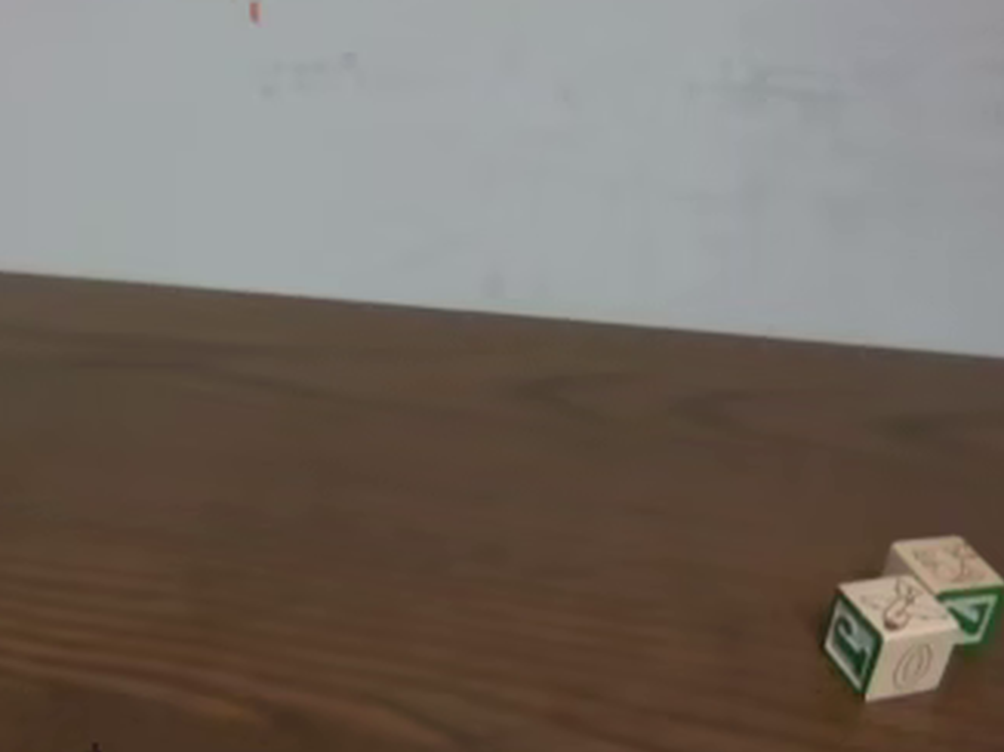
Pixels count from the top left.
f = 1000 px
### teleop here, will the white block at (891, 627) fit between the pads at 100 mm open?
yes

